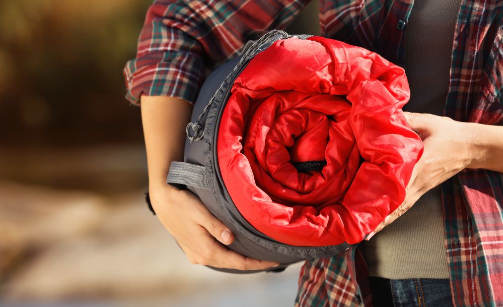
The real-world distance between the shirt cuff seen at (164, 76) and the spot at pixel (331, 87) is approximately 26.6 centimeters.
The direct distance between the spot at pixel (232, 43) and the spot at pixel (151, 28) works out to 11.2 centimeters.
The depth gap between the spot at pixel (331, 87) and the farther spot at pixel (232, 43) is 18.6 centimeters.
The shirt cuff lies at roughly 82.3 centimeters from the camera.
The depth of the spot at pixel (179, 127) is 82.4 centimeters.
